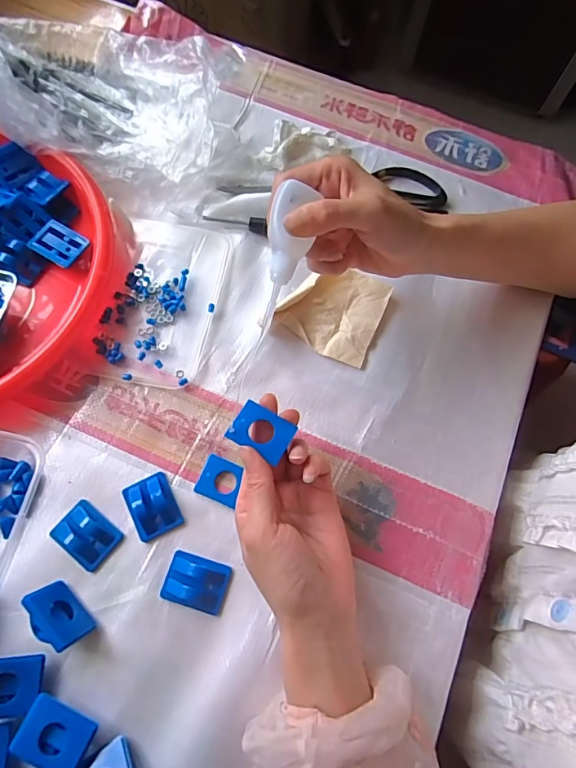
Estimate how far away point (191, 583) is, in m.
0.322
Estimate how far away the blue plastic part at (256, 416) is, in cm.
31.2
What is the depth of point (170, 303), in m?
0.405
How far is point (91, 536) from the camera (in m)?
0.335
